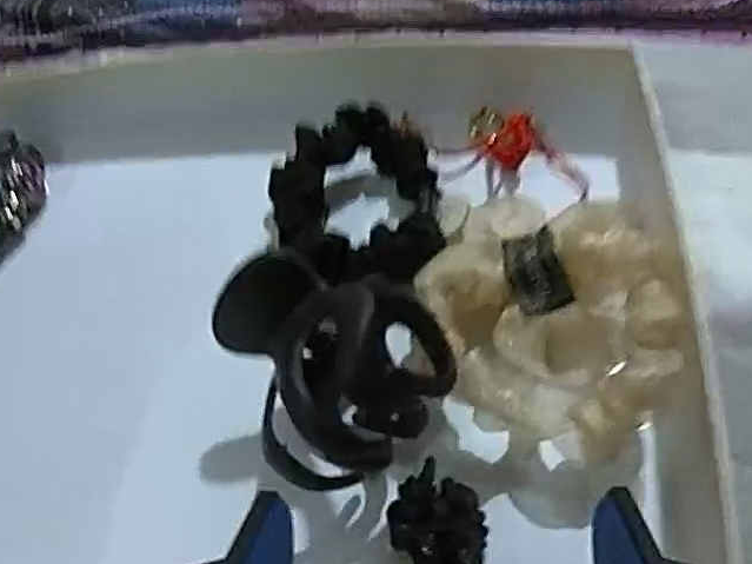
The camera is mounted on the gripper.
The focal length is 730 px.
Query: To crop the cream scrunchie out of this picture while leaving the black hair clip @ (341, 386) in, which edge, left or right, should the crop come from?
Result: right
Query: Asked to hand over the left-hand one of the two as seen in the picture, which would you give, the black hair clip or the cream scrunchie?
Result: the black hair clip
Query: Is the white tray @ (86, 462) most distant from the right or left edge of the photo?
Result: right
